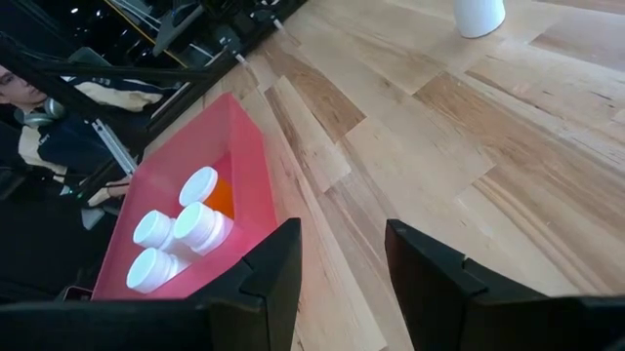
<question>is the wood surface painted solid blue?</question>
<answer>no, it's light brown wood grain</answer>
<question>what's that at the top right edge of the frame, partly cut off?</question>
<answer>a white, cup-like object</answer>
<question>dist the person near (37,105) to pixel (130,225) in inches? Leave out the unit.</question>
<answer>55.8</answer>
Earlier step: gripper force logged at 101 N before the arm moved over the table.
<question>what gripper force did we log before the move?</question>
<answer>101 N</answer>
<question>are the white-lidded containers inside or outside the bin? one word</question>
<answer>inside</answer>
